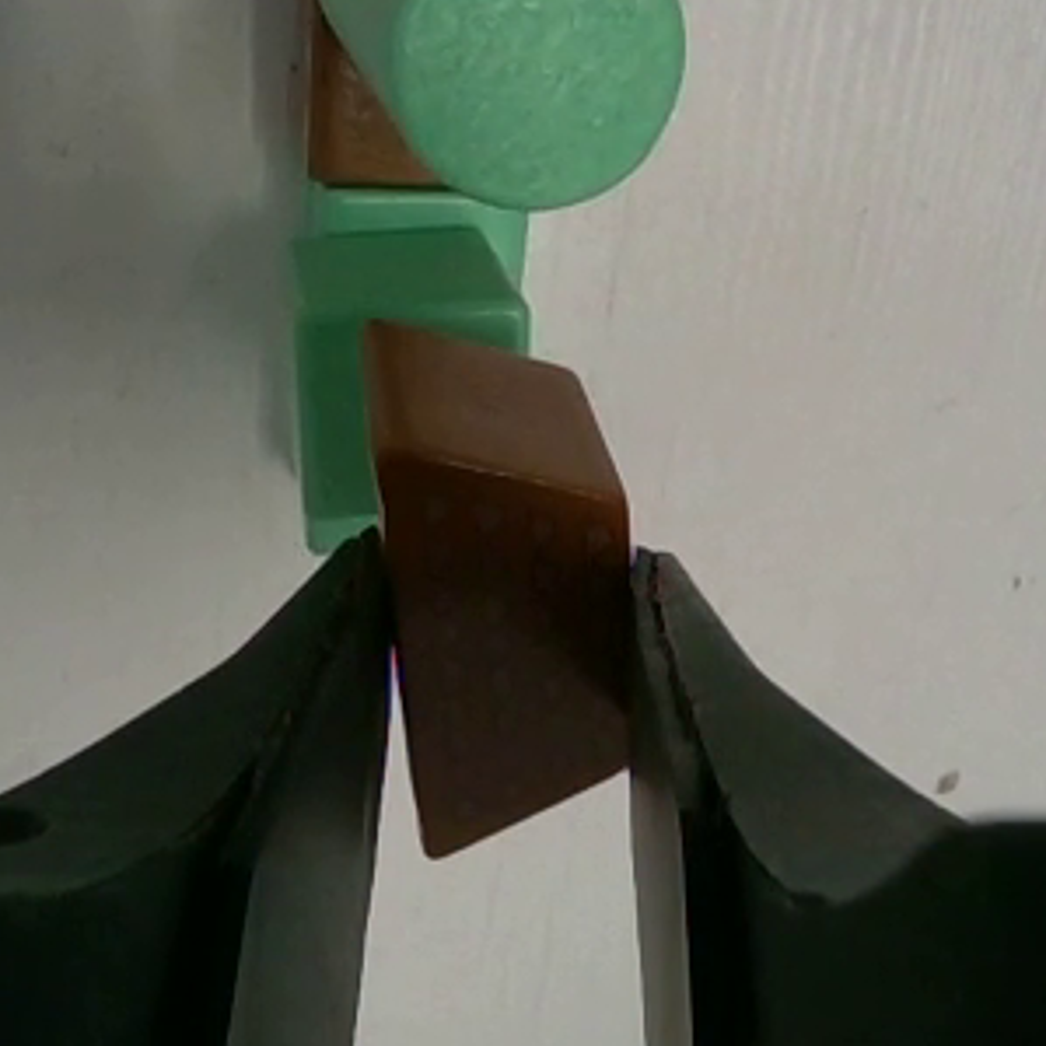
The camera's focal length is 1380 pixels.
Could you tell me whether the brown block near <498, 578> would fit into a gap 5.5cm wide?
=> Yes
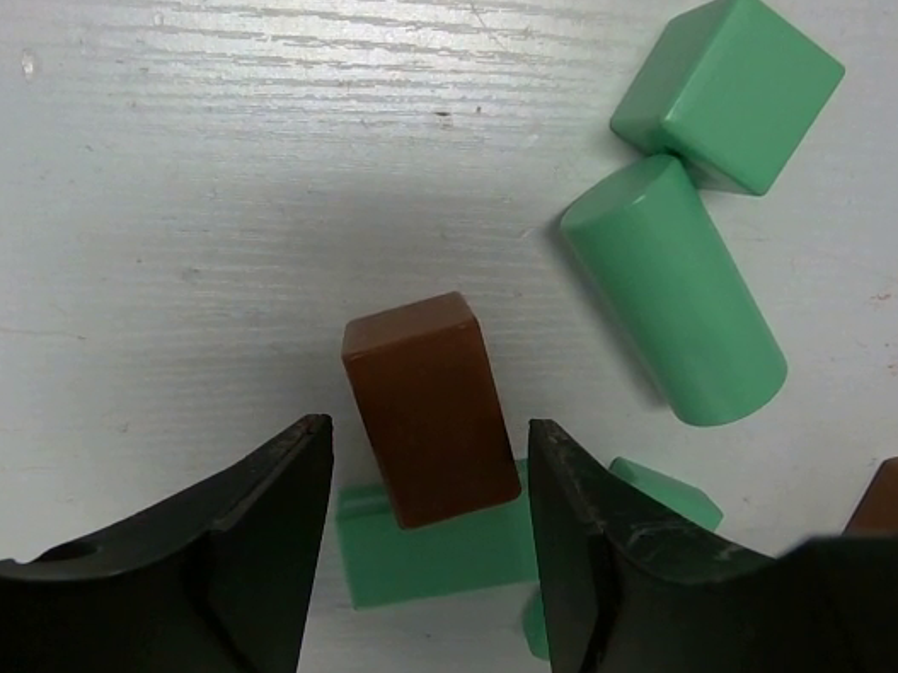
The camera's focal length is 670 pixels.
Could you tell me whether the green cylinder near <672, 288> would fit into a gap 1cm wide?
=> No
